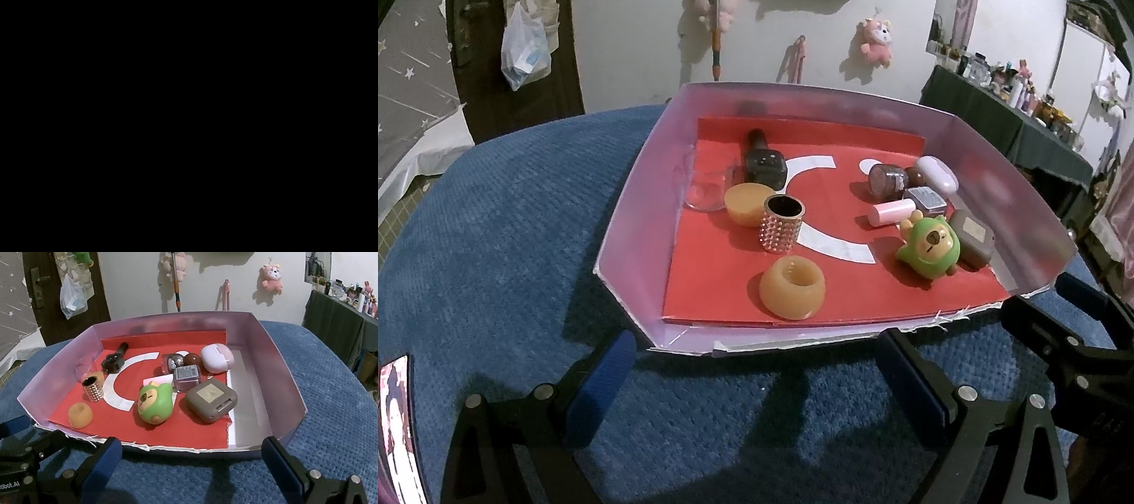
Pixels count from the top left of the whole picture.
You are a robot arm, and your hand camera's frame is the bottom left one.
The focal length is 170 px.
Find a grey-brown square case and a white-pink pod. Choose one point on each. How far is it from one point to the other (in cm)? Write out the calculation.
Grey-brown square case: at (212, 397), depth ≈ 18.0 cm
White-pink pod: at (217, 358), depth ≈ 23.0 cm
Gap across the image ≈ 5.4 cm
Depth gap = 23.0 - 18.0 = 5.0 cm
Total distance = sqrt(gap across the image^2 + depth gap^2) = sqrt(5.4^2 + 5.0^2) = 7.4 cm
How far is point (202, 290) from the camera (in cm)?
119.4
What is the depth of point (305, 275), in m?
0.953
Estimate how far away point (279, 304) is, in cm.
117.8
